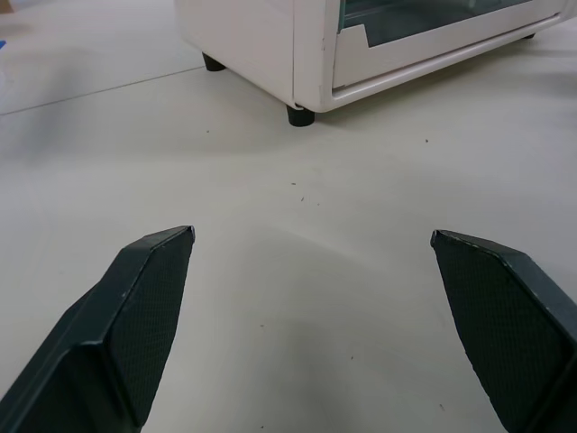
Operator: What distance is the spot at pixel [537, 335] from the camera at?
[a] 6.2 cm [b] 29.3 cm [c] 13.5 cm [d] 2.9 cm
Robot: [a]
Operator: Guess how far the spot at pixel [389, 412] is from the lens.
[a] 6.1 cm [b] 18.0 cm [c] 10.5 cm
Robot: [c]
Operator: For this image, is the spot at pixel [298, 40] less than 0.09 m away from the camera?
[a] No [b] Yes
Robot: [a]
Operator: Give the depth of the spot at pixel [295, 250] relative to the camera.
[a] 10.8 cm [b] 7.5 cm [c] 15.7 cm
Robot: [c]
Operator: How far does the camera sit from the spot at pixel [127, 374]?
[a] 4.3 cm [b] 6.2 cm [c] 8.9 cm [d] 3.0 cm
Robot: [b]
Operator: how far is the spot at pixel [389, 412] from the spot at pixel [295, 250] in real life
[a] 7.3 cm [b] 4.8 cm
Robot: [a]
